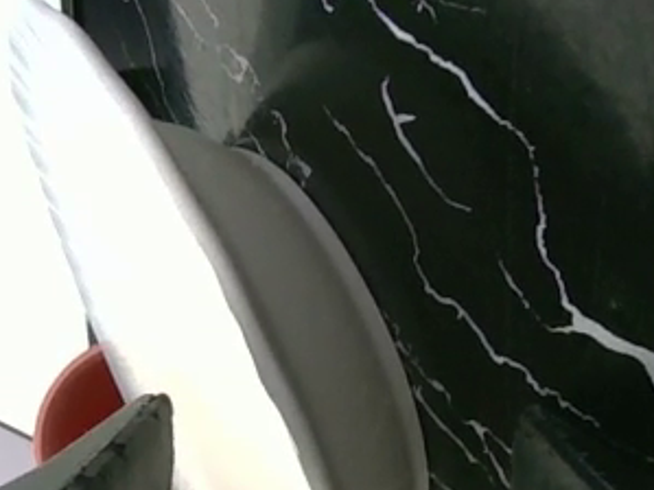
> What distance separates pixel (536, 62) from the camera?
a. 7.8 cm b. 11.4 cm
b.
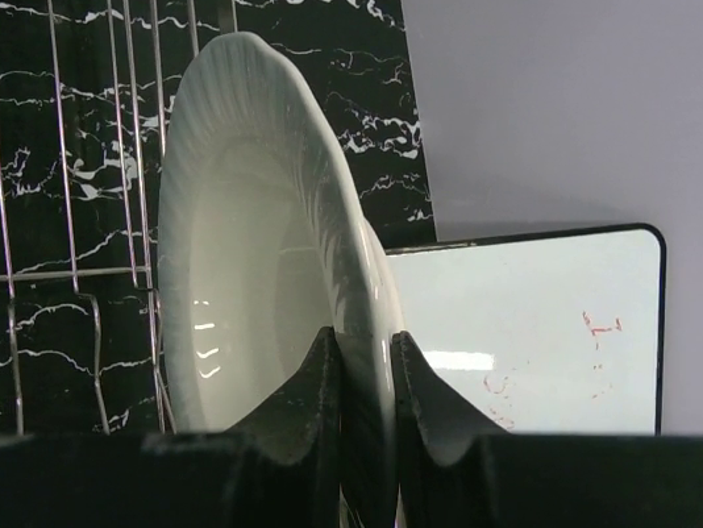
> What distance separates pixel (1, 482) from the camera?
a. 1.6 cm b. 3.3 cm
b.
